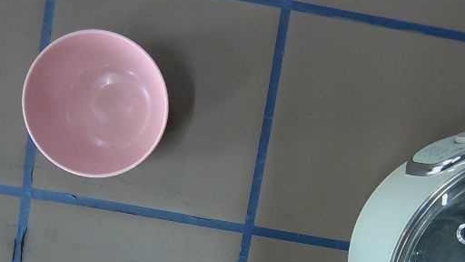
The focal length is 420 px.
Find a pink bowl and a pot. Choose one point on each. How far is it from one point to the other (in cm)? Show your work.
Pink bowl: pixel (95, 93), depth: about 43.1 cm
Pot: pixel (447, 248), depth: about 41.4 cm
Difference in the image plane: about 38.6 cm
Depth difference = 43.1 - 41.4 = 1.7 cm
Distance = sqrt(difference in the image plane^2 + depth difference^2) = sqrt(38.6^2 + 1.7^2) = 38.6 cm
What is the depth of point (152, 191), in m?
0.451
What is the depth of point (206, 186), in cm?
45.1
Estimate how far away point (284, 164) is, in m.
0.449
